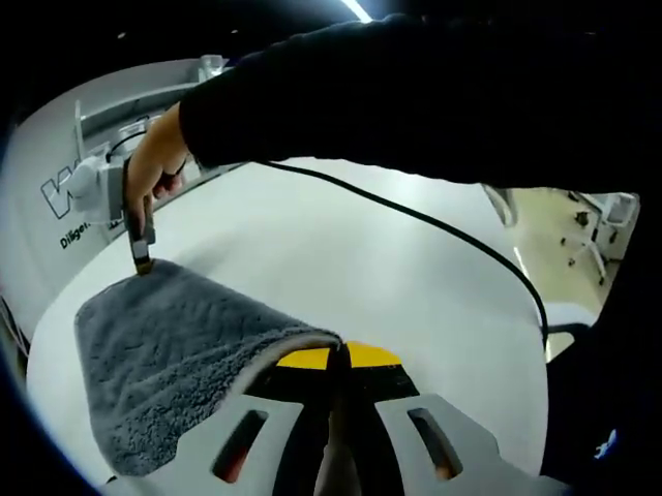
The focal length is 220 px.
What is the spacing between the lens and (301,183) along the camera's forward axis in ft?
1.624

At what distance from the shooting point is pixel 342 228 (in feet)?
0.868

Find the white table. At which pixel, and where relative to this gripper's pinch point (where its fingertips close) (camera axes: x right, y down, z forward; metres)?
(341, 258), offset (0.009, -0.040, 0.088)

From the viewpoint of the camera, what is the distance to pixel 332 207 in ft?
1.081

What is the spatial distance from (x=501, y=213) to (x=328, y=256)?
891 millimetres

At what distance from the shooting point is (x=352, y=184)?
1.363ft

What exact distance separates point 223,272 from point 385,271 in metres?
0.175

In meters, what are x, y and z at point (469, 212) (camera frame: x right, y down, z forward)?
(0.178, -0.047, 0.250)

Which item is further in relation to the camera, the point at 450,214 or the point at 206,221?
the point at 206,221

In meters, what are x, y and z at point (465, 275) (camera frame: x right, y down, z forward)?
(0.109, 0.023, 0.159)

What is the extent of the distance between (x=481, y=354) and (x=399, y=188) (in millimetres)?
307

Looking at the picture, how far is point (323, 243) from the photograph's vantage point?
242 millimetres

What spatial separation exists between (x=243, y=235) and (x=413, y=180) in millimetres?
319

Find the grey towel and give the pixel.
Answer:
(176, 362)

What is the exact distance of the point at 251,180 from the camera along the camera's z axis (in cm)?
68.1

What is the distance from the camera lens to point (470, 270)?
163 millimetres

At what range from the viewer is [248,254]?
0.824ft

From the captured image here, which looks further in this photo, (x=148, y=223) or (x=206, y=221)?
(x=206, y=221)

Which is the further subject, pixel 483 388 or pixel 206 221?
pixel 206 221
